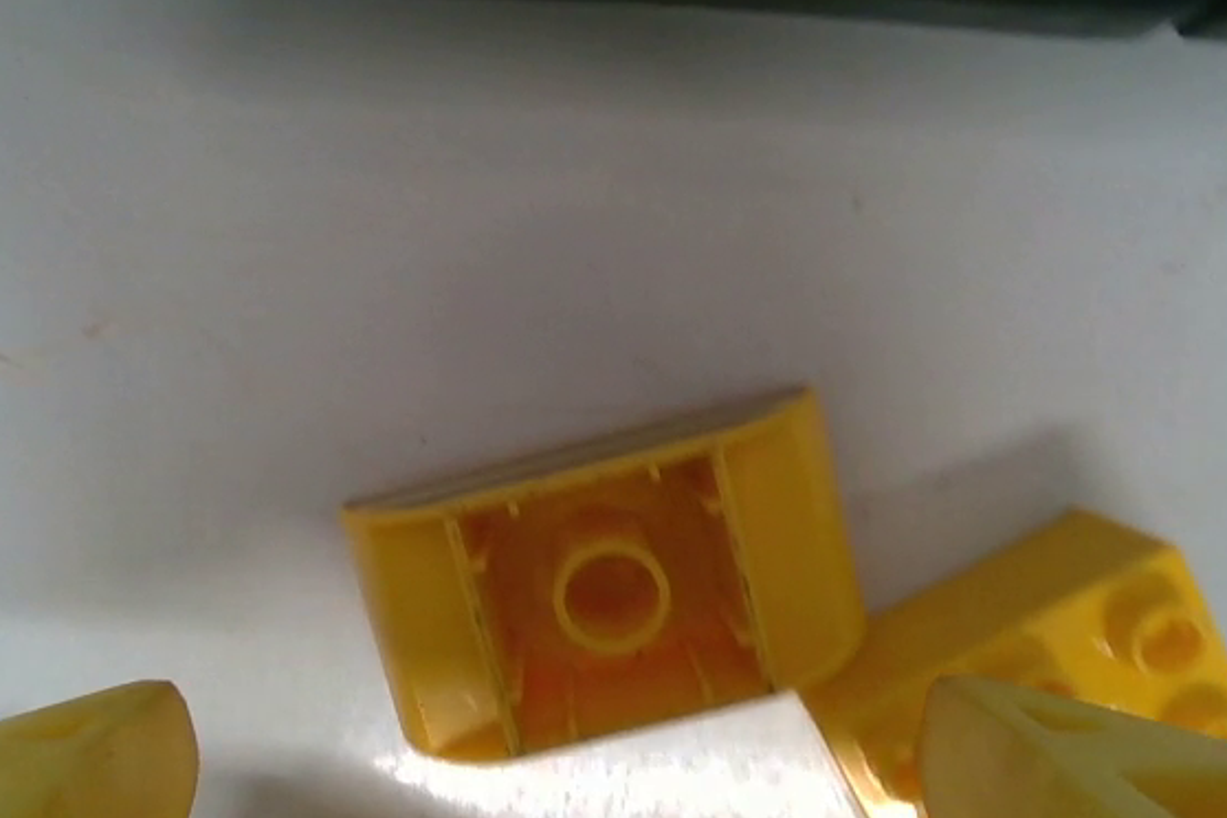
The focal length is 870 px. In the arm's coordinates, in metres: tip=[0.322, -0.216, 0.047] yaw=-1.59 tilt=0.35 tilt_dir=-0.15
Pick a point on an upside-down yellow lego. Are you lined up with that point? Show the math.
Upside-down yellow lego: pixel (603, 581)
Where the gripper would land: (551, 698)
Error right in the picture ≈ 0.007 m
Error up in the picture ≈ 0.013 m
Picture right, in the arm's axes = (cos(yaw), sin(yaw)) = (cos(-1.59), sin(-1.59)) = (-0.019, -1.000)
Picture up, in the arm's axes = (-sin(yaw), cos(yaw)) = (1.000, -0.019)
Move = error right × picture right + error up × picture up = 0.007 × (-0.019, -1.000) + 0.013 × (1.000, -0.019) = (0.013, -0.007) m
Target = tip + move = (0.322, -0.216) + (0.013, -0.007) = (0.335, -0.223) m
Length of the move = √(0.013² + (-0.007)²) = 0.015 m
Lined up (within 0.02 m)? 0.015 < 0.02, so yes
